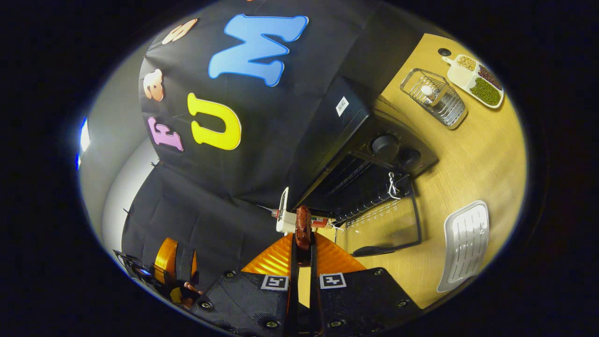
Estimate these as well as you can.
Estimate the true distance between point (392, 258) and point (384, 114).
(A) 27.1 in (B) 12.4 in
(B)
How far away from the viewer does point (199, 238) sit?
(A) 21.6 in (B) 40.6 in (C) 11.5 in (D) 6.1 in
(B)
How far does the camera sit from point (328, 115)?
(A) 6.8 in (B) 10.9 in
(B)
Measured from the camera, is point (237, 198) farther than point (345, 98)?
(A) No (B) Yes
(B)
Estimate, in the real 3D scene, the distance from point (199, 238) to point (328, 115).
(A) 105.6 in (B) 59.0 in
(B)
